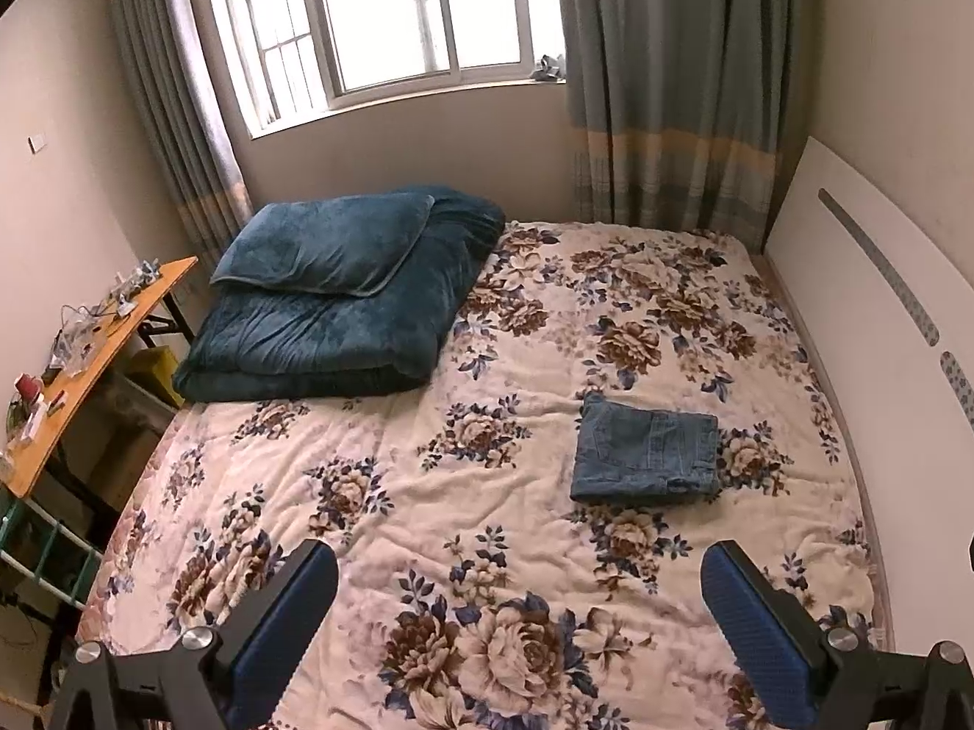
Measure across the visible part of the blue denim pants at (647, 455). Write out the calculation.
Physical size ≈ 29.8 cm
Endpoints: (576, 445), (718, 465)
Size in the image = √((718 - 576)² + (465 - 445)²) = 143 px
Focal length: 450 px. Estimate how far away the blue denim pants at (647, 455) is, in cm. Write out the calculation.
Distance from the camera = focal length × physical size / size in the image = 450 × 29.8 / 143 = 93.8 cm
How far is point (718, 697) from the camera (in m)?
0.61
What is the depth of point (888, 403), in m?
0.80
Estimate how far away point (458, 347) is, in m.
1.19
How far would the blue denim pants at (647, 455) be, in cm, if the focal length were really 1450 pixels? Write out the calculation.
Distance from the camera = focal length × physical size / size in the image = 1450 × 29.8 / 143 = 302.2 cm
